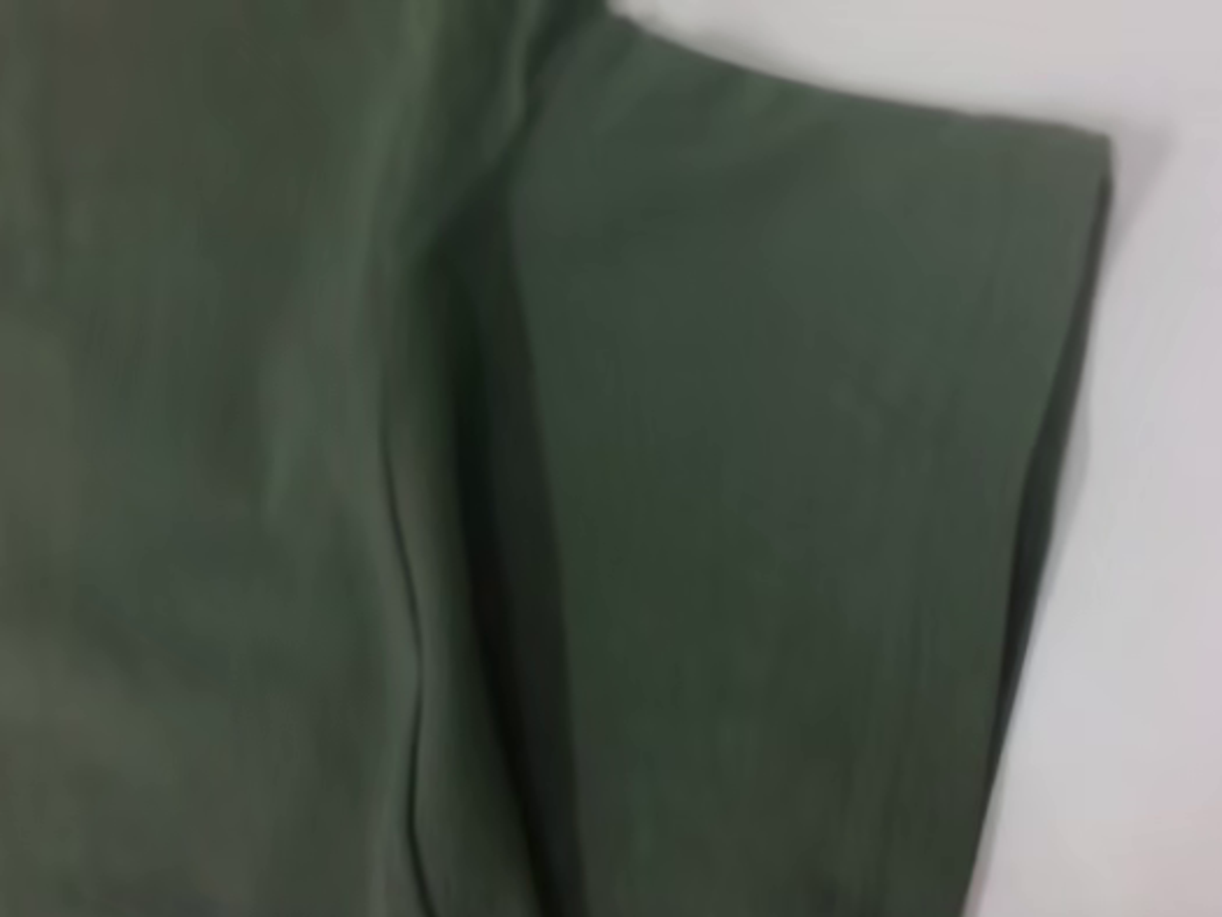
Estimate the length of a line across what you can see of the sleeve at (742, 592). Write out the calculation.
Physical span ~ 9.8 cm
Edge pixels: (474, 540), (1020, 646)
Apparent span = sqrt((1020 - 474)**2 + (646 - 540)**2) = 556 px
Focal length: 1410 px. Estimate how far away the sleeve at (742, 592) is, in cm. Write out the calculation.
Distance from the camera = focal length * physical span / apparent span = 1410 * 9.8 / 556 = 24.9 cm
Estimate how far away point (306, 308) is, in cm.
28.4
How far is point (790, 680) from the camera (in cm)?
23.5
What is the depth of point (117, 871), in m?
0.296
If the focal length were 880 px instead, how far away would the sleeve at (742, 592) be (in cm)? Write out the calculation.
Distance from the camera = focal length * physical span / apparent span = 880 * 9.8 / 556 = 15.5 cm
